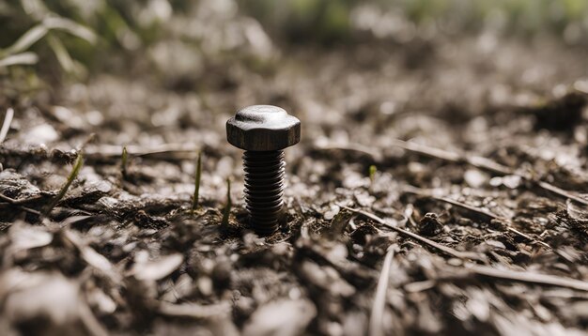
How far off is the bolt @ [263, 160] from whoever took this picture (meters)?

0.149 meters.

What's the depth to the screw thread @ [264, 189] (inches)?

5.9 inches.

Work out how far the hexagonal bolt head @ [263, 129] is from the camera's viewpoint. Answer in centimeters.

14.1 centimeters.

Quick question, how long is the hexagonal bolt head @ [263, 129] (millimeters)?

17 millimeters.

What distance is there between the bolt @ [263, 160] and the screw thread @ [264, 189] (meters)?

0.007 meters.

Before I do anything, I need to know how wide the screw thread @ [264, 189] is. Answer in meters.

0.009 meters.

